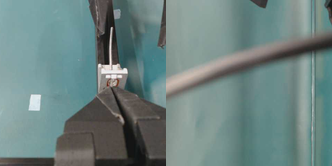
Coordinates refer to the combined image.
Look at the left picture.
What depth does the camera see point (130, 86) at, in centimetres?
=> 23.1 centimetres.
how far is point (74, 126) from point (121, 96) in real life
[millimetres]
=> 51 millimetres.
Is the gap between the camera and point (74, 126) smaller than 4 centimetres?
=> No.
